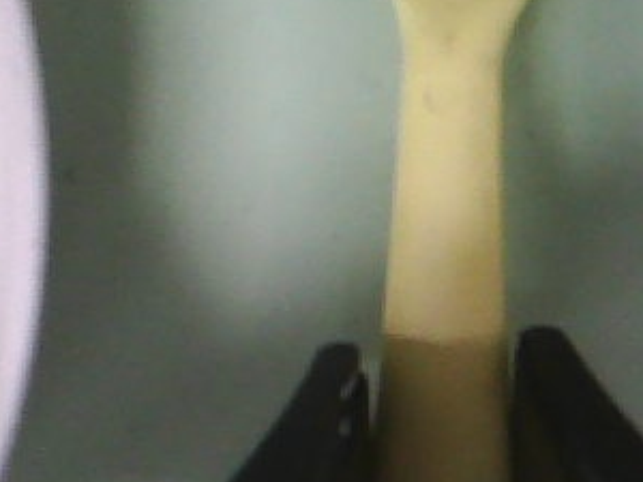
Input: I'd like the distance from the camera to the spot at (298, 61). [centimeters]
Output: 13.2 cm
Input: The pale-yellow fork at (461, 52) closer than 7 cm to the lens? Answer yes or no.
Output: no
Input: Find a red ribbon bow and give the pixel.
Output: The camera can't see the red ribbon bow from here.
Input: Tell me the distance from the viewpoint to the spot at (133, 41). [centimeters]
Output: 13.3 cm
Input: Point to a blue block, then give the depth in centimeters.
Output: The camera can't see the blue block from here.
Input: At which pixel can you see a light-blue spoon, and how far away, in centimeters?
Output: I don't see the light-blue spoon anywhere in the frame.
